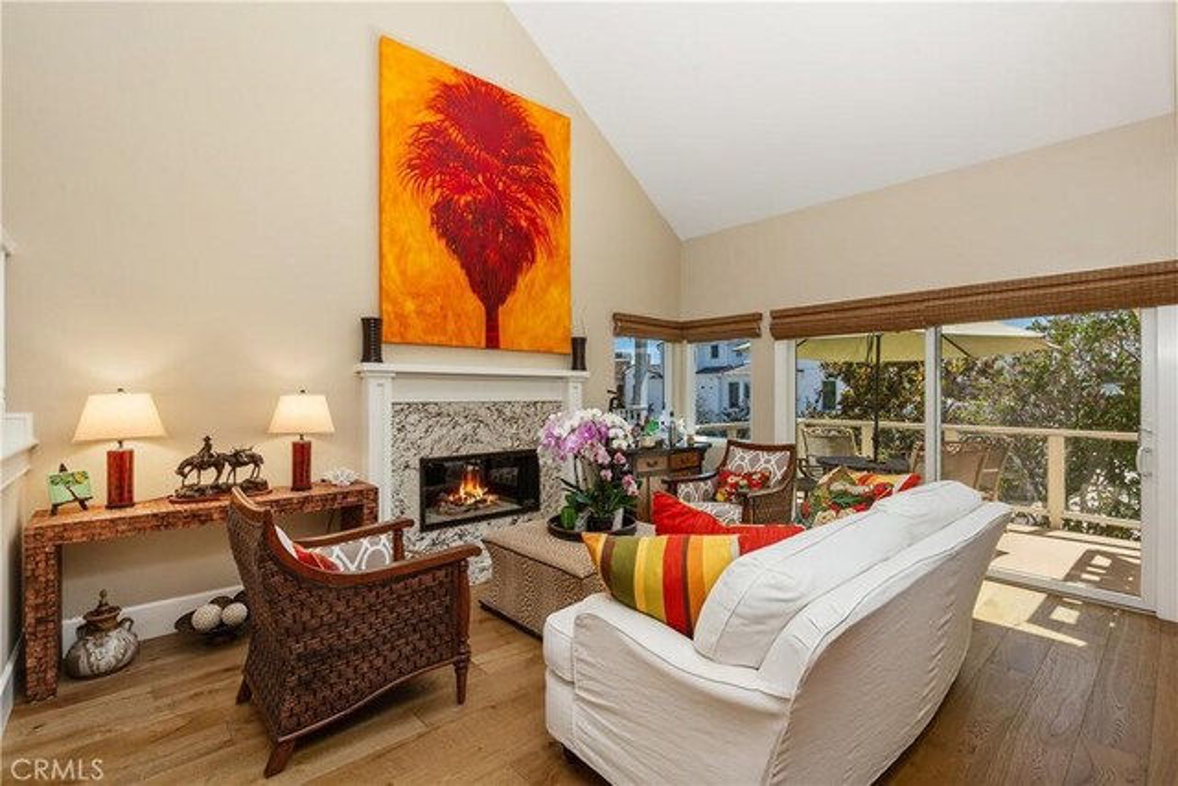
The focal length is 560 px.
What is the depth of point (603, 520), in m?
3.053
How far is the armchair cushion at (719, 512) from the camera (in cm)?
376.4
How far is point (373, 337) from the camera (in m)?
3.555
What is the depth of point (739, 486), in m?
4.102
